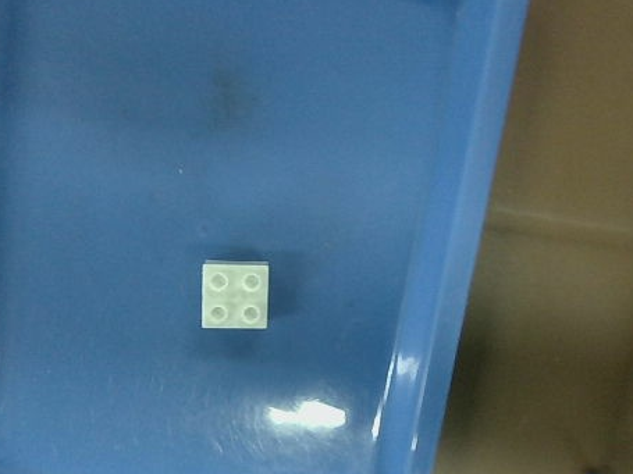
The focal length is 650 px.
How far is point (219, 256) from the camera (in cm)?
33.5
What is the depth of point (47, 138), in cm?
31.8
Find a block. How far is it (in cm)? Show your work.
Position in the image: (233, 285)
Opposite edges: (235, 262), (235, 328)
Span in the image = 328 − 262 = 66 px
True span ≈ 3.4 cm
Depth = focal length × true span / span in the image = 650 × 3.4 / 66 = 33.5 cm
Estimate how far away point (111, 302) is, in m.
0.336
